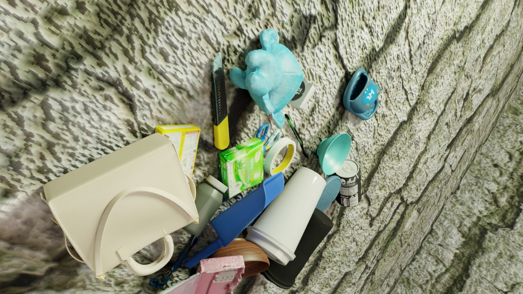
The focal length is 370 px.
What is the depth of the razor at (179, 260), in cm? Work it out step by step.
Opposite edges: (194, 235), (154, 287)
Physical span across the line of sight ≈ 13.3 cm
Span in the image = √((194 - 154)² + (287 - 235)²) = 66 px
Distance = focal length · physical span / span in the image = 370 · 13.3 / 66 = 74.6 cm
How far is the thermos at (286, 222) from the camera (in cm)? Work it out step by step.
Opposite edges: (325, 180), (264, 252)
Physical span across the line of sight ≈ 23.0 cm
Span in the image = √((325 - 264)² + (252 - 180)²) = 94 px
Distance = focal length · physical span / span in the image = 370 · 23.0 / 94 = 90.5 cm
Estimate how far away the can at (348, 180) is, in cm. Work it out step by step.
Opposite edges: (348, 159), (348, 206)
Physical span across the line of sight ≈ 14.1 cm
Span in the image = 206 - 159 = 47 px
Distance = focal length · physical span / span in the image = 370 · 14.1 / 47 = 111.0 cm
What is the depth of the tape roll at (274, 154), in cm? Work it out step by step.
Opposite edges: (289, 138), (269, 174)
Physical span across the line of sight ≈ 9.5 cm
Span in the image = √((289 - 269)² + (174 - 138)²) = 41 px
Distance = focal length · physical span / span in the image = 370 · 9.5 / 41 = 85.7 cm
